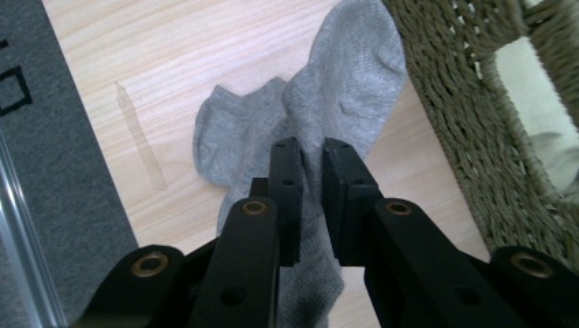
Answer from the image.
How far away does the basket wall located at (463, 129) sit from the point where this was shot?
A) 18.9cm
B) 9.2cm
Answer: A) 18.9cm
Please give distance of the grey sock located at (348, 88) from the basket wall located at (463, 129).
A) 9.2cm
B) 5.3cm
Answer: A) 9.2cm
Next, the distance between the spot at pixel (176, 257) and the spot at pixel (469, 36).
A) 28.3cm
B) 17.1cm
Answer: B) 17.1cm
